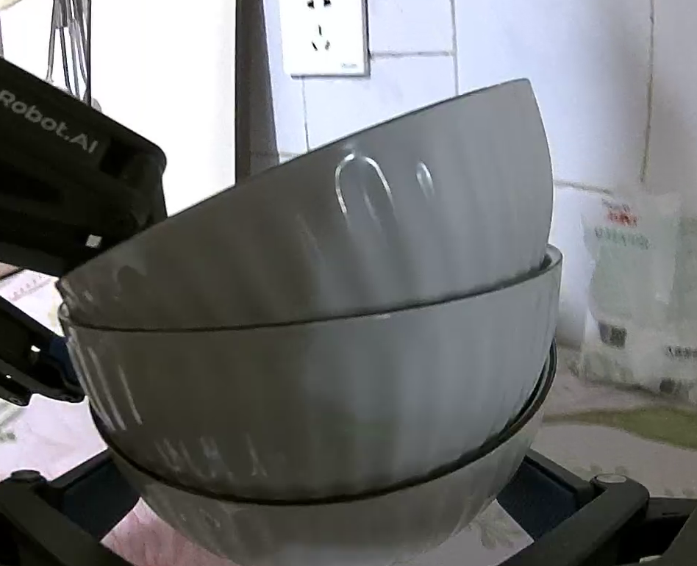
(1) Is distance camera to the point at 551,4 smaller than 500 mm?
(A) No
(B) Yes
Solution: B
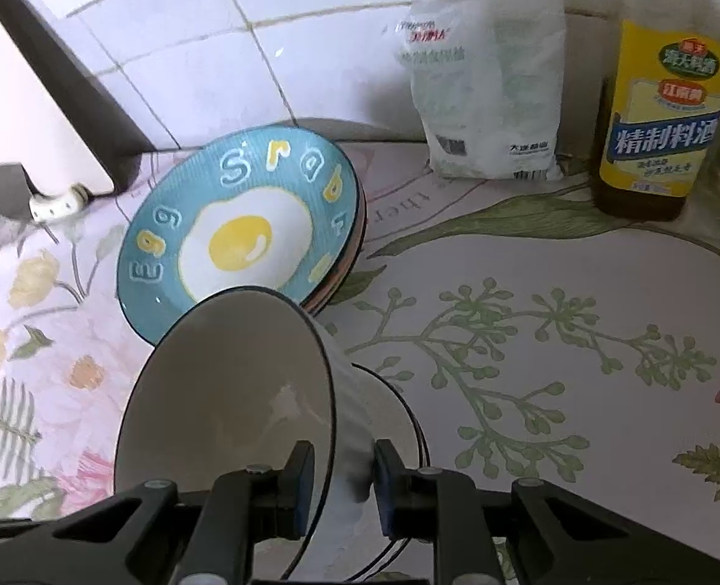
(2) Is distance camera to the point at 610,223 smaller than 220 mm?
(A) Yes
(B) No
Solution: B
